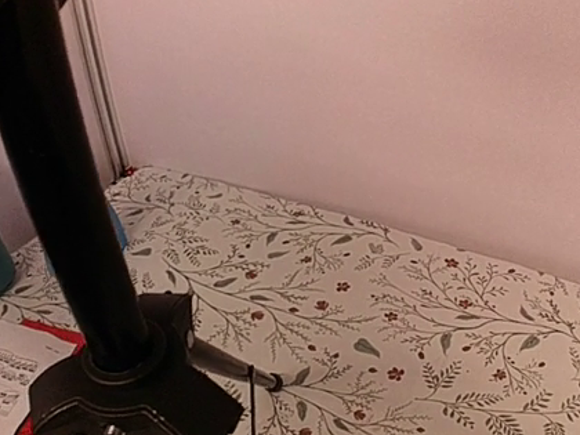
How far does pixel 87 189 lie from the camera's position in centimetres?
9.8

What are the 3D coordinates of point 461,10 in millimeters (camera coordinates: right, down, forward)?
(188, -230, 463)

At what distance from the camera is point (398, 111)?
56.8cm

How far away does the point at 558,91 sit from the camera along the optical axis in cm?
44.6

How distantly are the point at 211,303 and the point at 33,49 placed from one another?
493 mm

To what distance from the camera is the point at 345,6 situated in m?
0.53

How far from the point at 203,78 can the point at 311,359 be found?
46.5cm

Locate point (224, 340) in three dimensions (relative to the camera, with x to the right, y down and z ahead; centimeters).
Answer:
(-7.2, 13.3, 49.7)

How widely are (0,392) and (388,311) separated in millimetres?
454

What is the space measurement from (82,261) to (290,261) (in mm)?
506

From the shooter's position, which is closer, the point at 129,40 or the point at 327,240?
the point at 327,240

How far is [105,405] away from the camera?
4.56 inches

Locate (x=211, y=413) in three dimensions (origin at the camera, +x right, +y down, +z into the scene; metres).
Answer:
(-0.021, 0.053, 0.120)

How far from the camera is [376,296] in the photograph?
53.8cm

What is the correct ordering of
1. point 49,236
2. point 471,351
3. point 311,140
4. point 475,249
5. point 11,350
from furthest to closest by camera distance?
point 311,140 → point 475,249 → point 11,350 → point 471,351 → point 49,236

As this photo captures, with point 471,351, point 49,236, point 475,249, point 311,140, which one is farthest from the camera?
point 311,140

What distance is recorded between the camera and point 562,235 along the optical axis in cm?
52.1

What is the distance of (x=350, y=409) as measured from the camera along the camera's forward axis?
1.347ft

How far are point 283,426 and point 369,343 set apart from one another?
0.433 ft

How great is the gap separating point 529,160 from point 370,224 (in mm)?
242

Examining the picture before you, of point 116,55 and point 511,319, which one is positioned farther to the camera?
point 116,55

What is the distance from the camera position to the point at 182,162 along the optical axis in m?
0.83

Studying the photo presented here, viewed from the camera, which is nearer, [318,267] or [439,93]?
[439,93]
